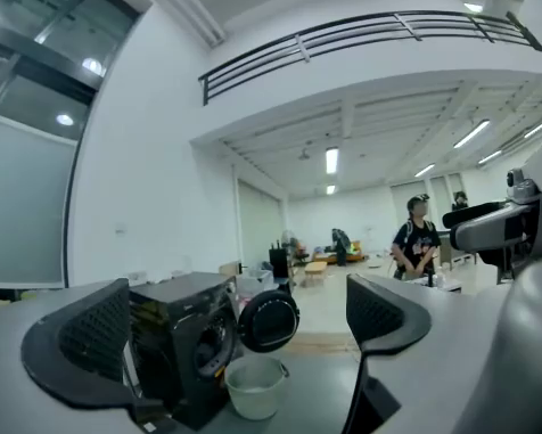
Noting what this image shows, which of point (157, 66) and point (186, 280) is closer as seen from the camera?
point (186, 280)

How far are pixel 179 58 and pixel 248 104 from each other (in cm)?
160.3

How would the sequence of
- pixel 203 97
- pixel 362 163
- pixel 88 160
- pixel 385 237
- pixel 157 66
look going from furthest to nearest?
pixel 385 237 > pixel 362 163 > pixel 203 97 > pixel 157 66 > pixel 88 160

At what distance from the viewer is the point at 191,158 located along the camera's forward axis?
201.8 cm

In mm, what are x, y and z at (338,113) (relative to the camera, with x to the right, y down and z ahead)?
(1023, -1447, 2186)

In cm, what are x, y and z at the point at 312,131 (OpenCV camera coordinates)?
(71.6, -137.3, 261.8)

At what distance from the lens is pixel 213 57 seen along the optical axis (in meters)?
2.32

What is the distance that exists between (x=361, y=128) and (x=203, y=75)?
282.0cm

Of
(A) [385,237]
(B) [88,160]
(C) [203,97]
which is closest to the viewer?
(B) [88,160]

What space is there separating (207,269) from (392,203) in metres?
6.43

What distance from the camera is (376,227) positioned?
5.90m

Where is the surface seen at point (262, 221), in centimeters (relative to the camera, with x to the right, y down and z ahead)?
(-21.8, 12.2, 452.8)

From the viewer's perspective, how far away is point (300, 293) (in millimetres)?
3841

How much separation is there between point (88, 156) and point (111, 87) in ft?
2.54

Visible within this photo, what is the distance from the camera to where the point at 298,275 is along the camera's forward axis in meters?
5.26

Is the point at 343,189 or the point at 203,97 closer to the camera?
the point at 203,97

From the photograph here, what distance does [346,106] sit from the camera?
73.27 inches

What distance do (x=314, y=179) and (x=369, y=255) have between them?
11.069 feet

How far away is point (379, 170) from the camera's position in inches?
184.72

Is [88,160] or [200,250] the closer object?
[88,160]

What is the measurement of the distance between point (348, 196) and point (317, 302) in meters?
4.34

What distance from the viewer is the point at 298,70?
4.956ft

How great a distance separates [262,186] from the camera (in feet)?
14.22
